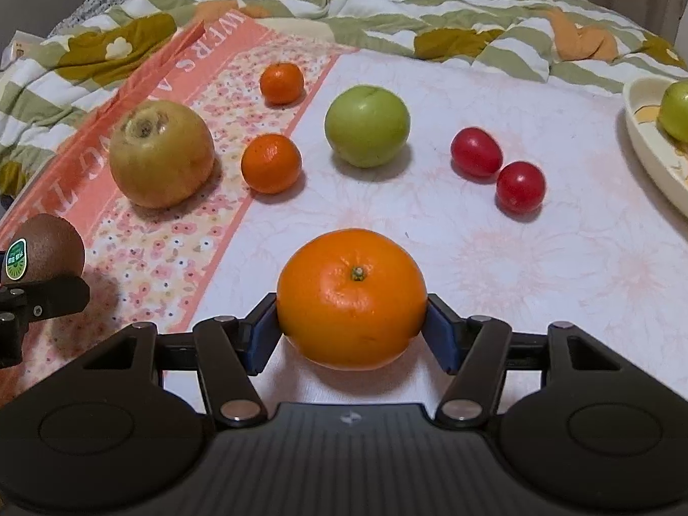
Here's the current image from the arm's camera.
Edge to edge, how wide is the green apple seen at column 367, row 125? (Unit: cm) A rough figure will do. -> Approximately 5 centimetres
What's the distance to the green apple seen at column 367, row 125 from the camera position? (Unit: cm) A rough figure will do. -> Approximately 22 centimetres
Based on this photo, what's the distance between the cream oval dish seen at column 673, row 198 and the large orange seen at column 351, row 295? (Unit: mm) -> Approximately 245 millimetres
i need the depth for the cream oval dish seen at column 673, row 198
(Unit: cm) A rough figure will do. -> Approximately 19 centimetres
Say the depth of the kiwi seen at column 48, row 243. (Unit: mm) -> Approximately 141 millimetres
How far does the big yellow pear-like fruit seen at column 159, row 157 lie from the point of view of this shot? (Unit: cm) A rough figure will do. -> Approximately 20 centimetres
